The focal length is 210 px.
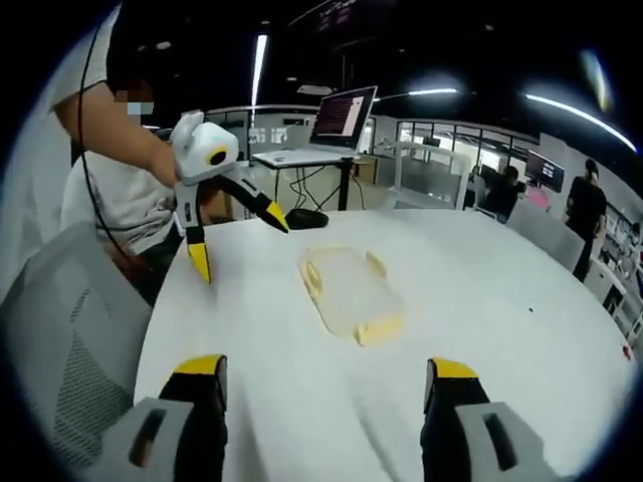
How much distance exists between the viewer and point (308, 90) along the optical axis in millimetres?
3807

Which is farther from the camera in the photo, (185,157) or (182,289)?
(182,289)

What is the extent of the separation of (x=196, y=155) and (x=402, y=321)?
1.051 ft

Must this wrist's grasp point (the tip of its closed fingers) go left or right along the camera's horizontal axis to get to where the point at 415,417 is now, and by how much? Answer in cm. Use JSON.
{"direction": "right", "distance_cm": 7.2}

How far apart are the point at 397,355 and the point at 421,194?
1.142 m

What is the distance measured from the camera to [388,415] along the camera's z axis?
0.141m

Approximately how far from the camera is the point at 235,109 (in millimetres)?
3934

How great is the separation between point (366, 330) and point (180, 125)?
325mm

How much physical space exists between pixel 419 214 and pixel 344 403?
61.7cm

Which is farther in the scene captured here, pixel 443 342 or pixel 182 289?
pixel 182 289

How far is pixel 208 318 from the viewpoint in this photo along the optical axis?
226 mm

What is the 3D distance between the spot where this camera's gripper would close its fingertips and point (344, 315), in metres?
0.121

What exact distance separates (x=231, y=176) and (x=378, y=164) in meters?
4.639

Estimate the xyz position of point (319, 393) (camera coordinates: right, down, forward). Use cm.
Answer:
(-0.2, 12.4, 16.2)

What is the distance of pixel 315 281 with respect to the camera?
0.267 meters

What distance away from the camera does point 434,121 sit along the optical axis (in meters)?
3.861

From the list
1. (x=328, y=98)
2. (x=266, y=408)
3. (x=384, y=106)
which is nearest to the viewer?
(x=266, y=408)

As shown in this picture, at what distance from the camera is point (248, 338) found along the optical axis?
0.210 meters

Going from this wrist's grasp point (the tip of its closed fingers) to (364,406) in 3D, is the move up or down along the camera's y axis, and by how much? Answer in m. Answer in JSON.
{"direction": "down", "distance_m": 0.078}

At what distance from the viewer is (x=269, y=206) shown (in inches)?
11.36

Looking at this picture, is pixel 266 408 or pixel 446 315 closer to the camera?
pixel 266 408

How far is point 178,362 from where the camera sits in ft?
0.543

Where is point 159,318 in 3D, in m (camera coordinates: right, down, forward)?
(-0.216, 0.083, 0.209)

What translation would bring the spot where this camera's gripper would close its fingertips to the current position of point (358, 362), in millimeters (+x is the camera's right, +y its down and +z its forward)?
(25, 52, 66)

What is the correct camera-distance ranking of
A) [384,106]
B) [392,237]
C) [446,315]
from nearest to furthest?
[446,315] → [392,237] → [384,106]

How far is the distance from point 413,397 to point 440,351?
7.0cm

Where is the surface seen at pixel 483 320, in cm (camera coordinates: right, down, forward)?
(23.7, 9.5, 23.4)
